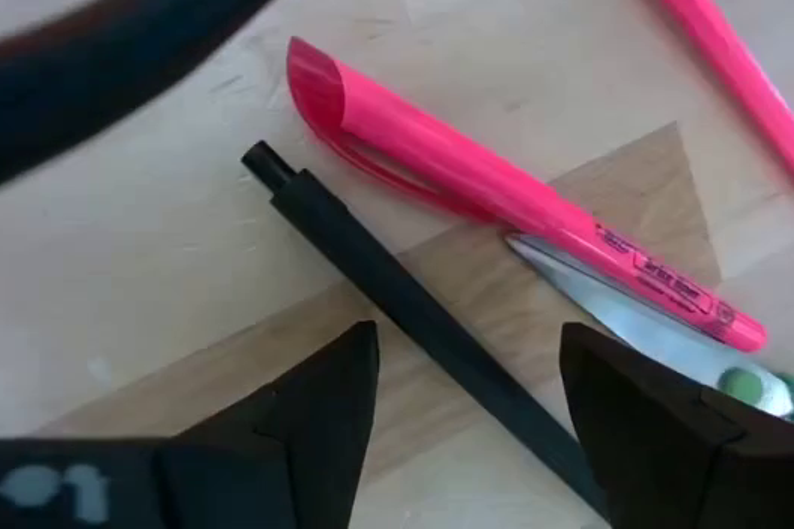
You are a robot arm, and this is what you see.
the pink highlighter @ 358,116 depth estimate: 9.2 cm
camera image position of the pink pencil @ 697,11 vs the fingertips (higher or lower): higher
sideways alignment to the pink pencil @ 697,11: right by 5.3 cm
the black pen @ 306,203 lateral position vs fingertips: left by 3.4 cm
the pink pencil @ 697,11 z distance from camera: 11.2 cm
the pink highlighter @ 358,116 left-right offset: left by 2.3 cm
